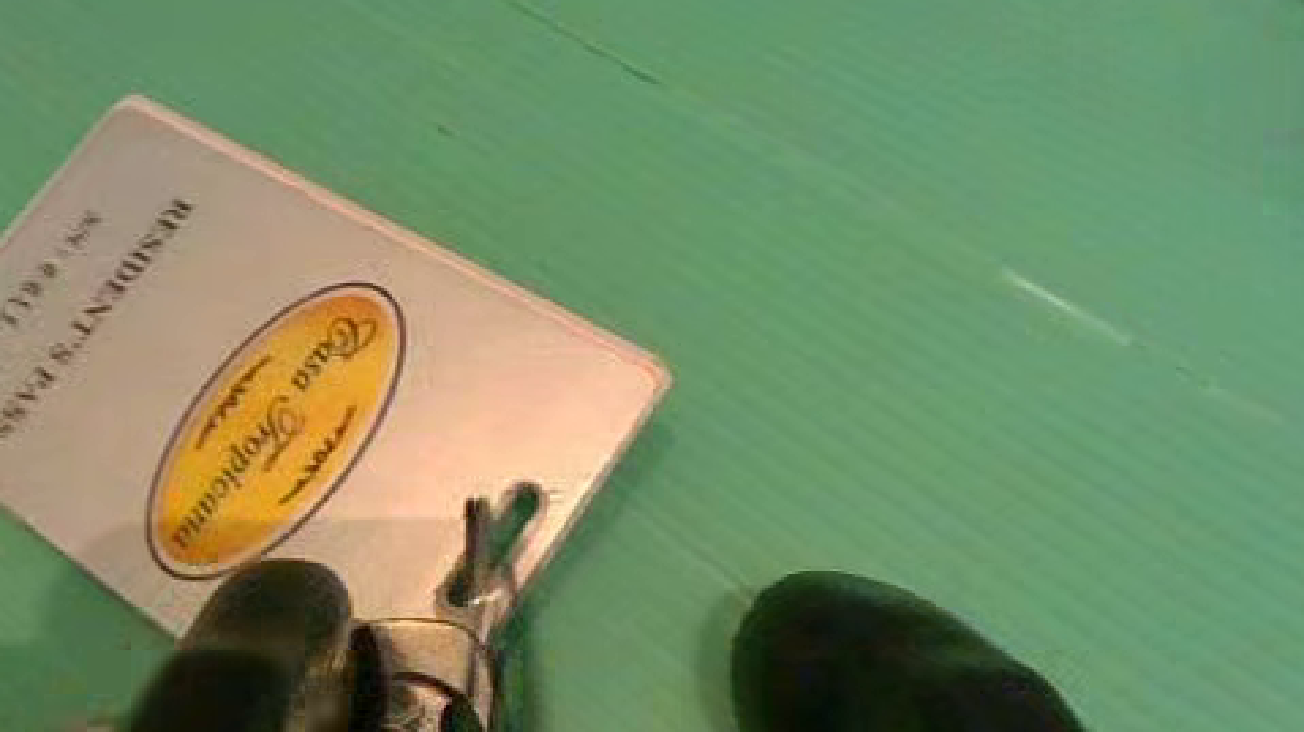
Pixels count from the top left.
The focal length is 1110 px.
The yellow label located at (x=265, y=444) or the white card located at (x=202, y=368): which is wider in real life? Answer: the white card
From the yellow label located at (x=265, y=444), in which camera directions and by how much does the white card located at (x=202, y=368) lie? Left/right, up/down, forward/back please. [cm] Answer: left 0.9 centimeters, up 1.0 centimeters, forward 0.6 centimeters
